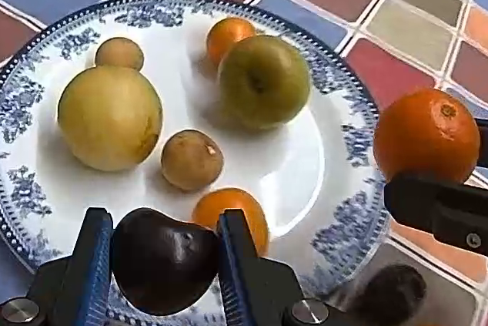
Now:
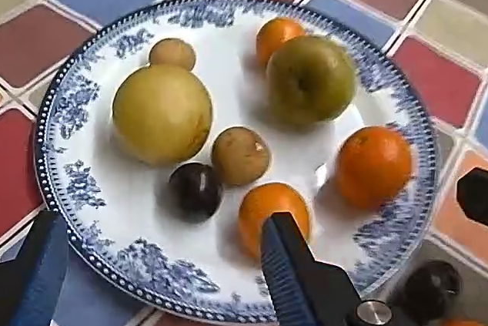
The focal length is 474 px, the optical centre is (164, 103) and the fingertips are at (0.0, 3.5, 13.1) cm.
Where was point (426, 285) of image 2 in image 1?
[389, 290]
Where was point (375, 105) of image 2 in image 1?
[330, 107]
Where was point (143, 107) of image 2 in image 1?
[90, 109]
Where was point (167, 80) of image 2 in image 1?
[114, 81]
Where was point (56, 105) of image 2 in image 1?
out of view
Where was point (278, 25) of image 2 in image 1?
[229, 24]
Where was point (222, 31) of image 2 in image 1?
[171, 31]
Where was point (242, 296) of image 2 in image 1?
[199, 307]
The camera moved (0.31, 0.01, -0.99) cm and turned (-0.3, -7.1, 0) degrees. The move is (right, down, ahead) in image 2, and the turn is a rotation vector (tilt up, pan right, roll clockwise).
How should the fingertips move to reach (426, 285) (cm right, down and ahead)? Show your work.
Match in image 1: (389, 290)
Lens distortion: too large to triangulate
Depth ≈ 16.8 cm
Right of the camera ≈ 11.1 cm
Down from the camera ≈ 7.7 cm
Offset = (right, down, depth) − fingertips = (11.1, 7.7, 16.8) − (0.0, 3.5, 13.1) = (11.1, 4.2, 3.7) cm
Between the fingers? no
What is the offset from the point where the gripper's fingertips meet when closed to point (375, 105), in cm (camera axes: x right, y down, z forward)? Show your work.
Match in image 1: (330, 107)
Lens distortion: too large to triangulate
Depth ≈ 25.7 cm
Right of the camera ≈ 12.3 cm
Down from the camera ≈ 0.1 cm
Offset = (right, down, depth) − fingertips = (12.3, 0.1, 25.7) − (0.0, 3.5, 13.1) = (12.3, -3.4, 12.6) cm
Between the fingers? no
